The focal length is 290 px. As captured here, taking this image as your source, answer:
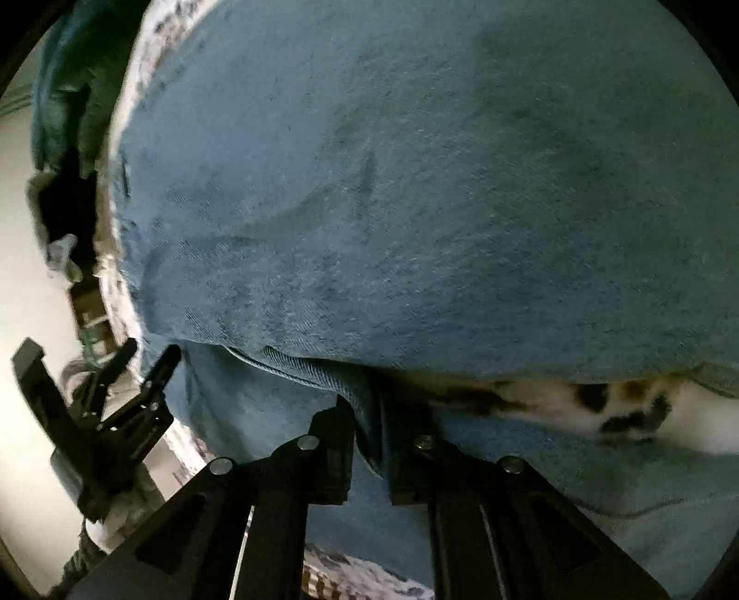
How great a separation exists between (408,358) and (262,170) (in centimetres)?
7.5

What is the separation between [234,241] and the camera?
98mm

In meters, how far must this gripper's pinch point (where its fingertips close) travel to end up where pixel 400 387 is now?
0.04

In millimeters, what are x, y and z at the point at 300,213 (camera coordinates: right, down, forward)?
(-24, -29, 78)

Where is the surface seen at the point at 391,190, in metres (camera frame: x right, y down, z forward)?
(0.002, -0.029, 0.064)

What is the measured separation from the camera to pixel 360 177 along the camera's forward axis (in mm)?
66

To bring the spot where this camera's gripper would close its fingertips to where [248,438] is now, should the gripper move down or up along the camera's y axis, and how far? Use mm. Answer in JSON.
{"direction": "down", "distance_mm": 42}

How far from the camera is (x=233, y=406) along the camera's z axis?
0.15 meters

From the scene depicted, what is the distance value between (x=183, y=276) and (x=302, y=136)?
0.10 meters

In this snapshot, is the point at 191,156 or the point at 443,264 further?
the point at 191,156

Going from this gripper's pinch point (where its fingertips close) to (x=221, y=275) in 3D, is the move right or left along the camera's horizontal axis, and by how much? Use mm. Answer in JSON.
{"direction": "left", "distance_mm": 68}

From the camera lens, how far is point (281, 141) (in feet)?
0.24

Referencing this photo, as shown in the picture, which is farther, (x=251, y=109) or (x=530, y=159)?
(x=251, y=109)

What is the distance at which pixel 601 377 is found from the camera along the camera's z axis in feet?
0.18

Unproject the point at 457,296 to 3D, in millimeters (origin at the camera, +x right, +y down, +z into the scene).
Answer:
(18, -4, 66)

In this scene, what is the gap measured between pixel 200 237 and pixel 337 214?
0.257 ft

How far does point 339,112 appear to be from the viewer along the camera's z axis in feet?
0.20

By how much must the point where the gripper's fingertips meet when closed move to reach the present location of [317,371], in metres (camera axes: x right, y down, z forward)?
(-0.023, -0.016, -0.036)

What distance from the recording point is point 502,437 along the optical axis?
7.8 centimetres

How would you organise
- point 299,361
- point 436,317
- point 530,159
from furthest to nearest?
1. point 299,361
2. point 436,317
3. point 530,159

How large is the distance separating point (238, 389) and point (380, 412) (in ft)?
0.32

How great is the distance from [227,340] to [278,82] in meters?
0.10

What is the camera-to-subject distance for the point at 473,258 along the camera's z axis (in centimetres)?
6.1

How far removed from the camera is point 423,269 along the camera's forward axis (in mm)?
66

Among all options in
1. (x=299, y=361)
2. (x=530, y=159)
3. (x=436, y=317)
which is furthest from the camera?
(x=299, y=361)
